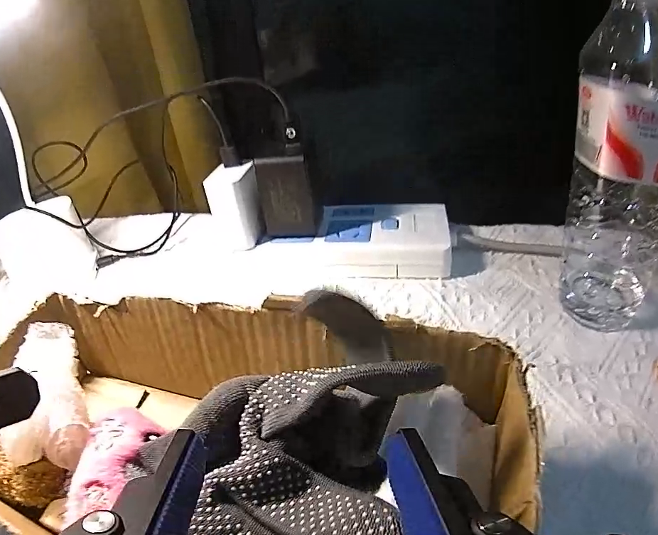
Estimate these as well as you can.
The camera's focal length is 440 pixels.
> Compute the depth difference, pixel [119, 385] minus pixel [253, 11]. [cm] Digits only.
-33.2
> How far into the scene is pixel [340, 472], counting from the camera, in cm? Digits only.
13.9
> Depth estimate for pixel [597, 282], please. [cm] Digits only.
24.0
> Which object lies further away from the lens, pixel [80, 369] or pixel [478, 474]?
pixel [80, 369]
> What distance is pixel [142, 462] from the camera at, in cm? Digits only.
14.6
